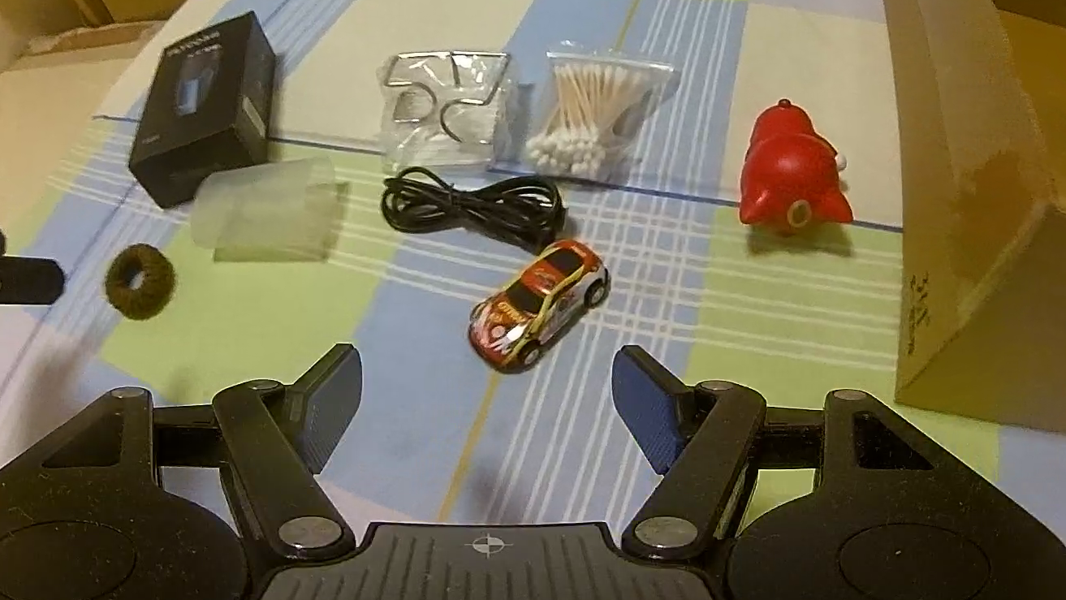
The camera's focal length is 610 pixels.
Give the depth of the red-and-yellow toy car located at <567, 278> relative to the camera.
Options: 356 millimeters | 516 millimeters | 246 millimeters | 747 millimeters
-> 246 millimeters
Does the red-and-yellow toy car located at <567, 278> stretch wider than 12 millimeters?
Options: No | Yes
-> Yes
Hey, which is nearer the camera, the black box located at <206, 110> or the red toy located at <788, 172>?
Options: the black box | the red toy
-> the red toy
